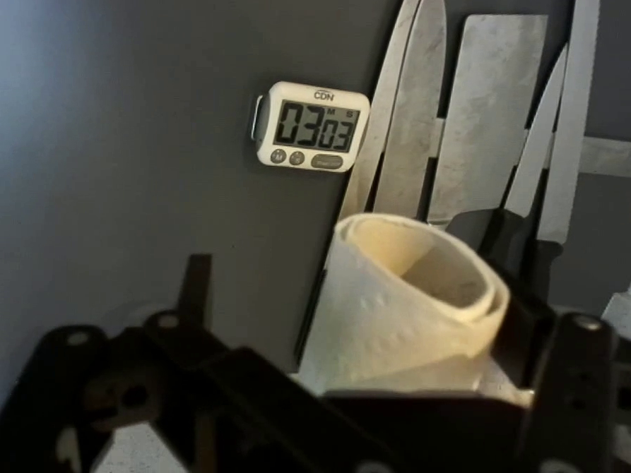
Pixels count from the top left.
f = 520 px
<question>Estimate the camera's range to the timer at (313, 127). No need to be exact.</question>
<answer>Approximately 38 centimetres</answer>
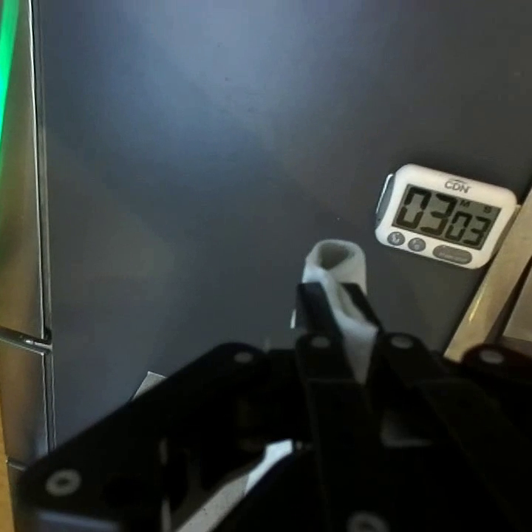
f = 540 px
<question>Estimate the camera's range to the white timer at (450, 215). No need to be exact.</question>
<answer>Approximately 37 centimetres</answer>
